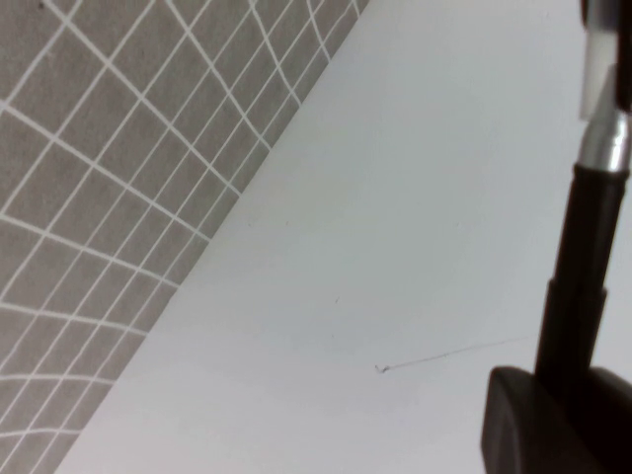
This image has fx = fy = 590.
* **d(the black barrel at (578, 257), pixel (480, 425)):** 0.373 m.
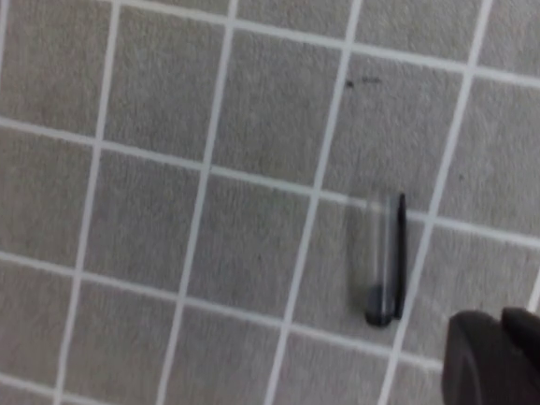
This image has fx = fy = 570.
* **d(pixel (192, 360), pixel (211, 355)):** 0.007 m.
